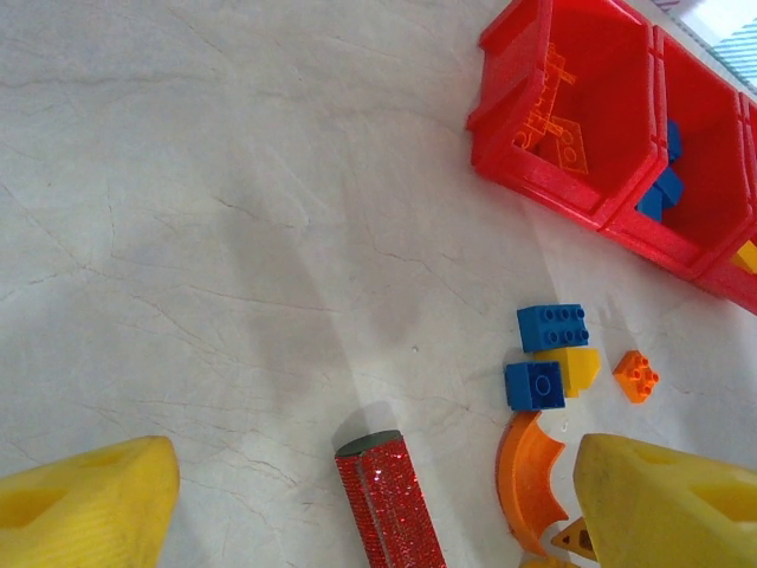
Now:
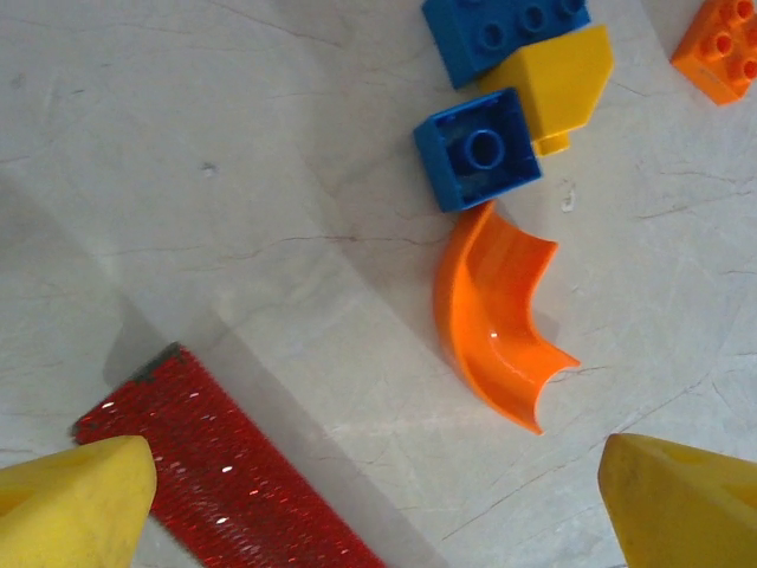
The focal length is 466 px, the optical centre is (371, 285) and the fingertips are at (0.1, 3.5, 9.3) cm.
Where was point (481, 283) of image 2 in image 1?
[525, 455]
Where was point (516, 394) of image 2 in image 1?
[534, 528]
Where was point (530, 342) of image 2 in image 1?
[546, 496]
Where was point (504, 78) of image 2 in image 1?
[553, 356]
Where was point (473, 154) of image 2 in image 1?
[537, 385]
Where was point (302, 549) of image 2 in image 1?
[424, 562]
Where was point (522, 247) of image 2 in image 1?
[545, 443]
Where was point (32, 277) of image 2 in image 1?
[321, 371]
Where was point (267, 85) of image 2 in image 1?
[448, 320]
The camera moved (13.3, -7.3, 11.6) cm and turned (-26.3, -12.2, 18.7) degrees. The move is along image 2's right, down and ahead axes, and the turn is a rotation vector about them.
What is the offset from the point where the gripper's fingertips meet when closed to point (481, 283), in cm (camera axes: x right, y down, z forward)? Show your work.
Same point in image 1: (525, 455)
Lens distortion: small
With the camera's turn undone = (525, 455) rotated by (26.3, 12.2, -18.7) degrees = (653, 164)
Disparity in x = 653 - 481 = 172 px
Pixels from centre = 653 - 371 = 282 px
Depth = (focal length * move right - pixels from centre * move ahead) / disparity = (466 * 13.3 - 282 * 11.6) / 172 = (6197.8 - 3271.2) / 172 = 2926.6 / 172 = 17.0 cm
Right of the camera = (x - centre x) * depth / focal length = (481 - 371) * 17.0 / 466 = 4.0 cm
Down from the camera = (y - centre y) * depth / focal length = (283 - 285) * 17.0 / 466 = -0.1 cm
Offset = (right, down, depth) - fingertips = (4.0, -0.1, 17.0) - (0.1, 3.5, 9.3) = (3.9, -3.6, 7.7) cm
Between the fingers? no
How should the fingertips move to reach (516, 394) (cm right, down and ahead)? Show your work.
Same point in image 1: (534, 528)
Lens distortion: small
With the camera's turn undone = (534, 528) rotated by (26.3, 12.2, -18.7) degrees = (671, 231)
Disparity in y = 231 - 394 = -163 px
Pixels from centre = 231 - 285 = -54 px
Depth = (focal length * move down - pixels from centre * move ahead) / disparity = (466 * (-7.3) - (-54) * 11.6) / (-163) = (-3401.8 - (-626.4)) / (-163) = -2775.4 / (-163) = 17.0 cm
Right of the camera = (x - centre x) * depth / focal length = (516 - 371) * 17.0 / 466 = 5.3 cm
Down from the camera = (y - centre y) * depth / focal length = (394 - 285) * 17.0 / 466 = 4.0 cm
Offset = (right, down, depth) - fingertips = (5.3, 4.0, 17.0) - (0.1, 3.5, 9.3) = (5.2, 0.5, 7.7) cm
Between the fingers? no
